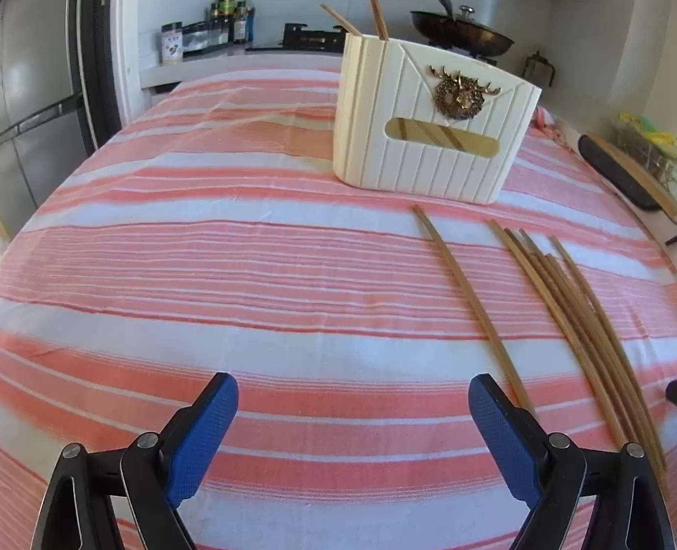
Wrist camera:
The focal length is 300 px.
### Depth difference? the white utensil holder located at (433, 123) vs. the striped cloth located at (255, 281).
3.3 cm

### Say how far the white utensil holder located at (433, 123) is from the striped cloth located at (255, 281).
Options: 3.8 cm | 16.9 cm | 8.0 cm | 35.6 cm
16.9 cm

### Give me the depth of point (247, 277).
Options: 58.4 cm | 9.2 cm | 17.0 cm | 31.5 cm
17.0 cm

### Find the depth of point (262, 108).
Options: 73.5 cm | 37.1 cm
37.1 cm

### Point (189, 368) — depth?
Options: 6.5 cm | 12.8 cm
12.8 cm

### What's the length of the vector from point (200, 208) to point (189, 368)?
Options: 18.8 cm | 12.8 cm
12.8 cm

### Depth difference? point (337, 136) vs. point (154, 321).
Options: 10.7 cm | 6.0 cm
10.7 cm

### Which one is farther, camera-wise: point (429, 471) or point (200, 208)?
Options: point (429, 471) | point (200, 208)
point (200, 208)

